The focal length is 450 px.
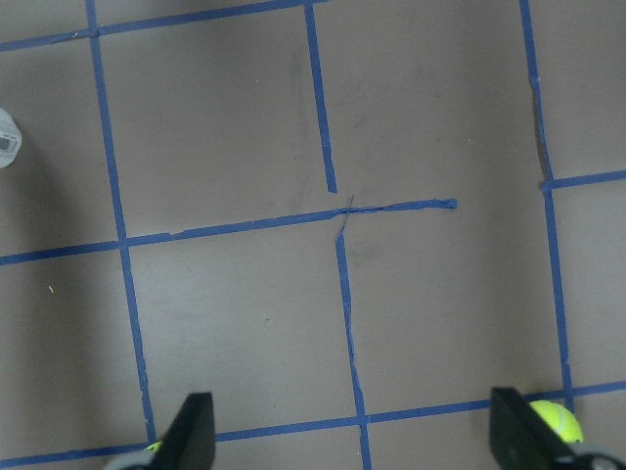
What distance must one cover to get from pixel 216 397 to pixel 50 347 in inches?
7.98

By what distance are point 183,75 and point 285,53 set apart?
0.117 metres

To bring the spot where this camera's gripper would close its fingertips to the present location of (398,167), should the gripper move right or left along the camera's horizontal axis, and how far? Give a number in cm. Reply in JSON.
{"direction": "right", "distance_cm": 8.3}

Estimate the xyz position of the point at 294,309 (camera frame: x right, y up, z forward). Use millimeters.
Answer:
(-22, -84, 522)

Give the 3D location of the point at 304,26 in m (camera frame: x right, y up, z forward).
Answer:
(-0.011, 0.233, 0.505)

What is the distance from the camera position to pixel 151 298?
0.524m

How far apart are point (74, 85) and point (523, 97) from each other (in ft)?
1.653

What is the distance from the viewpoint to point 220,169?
0.514 m

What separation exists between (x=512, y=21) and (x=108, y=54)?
452mm

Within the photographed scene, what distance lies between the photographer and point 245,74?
1.668ft

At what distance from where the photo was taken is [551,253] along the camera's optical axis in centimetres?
51.4

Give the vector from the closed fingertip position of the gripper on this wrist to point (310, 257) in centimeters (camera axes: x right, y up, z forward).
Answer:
(-1.7, 3.4, 35.8)

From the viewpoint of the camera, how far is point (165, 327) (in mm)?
525

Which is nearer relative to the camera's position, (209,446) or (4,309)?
(209,446)

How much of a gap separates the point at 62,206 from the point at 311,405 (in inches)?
14.47

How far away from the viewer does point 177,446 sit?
114 mm

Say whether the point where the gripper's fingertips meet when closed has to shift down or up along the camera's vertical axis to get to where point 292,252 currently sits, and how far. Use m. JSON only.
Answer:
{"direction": "up", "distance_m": 0.040}

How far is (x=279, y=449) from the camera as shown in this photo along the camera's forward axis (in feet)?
1.742

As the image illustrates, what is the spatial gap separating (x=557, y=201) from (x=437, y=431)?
0.972 feet

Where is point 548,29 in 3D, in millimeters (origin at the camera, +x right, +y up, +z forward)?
(259, 228, 500)

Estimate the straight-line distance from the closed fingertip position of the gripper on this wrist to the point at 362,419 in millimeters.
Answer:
401

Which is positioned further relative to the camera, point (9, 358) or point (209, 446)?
point (9, 358)

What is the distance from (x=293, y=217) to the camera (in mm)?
516

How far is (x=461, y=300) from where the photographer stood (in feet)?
1.701
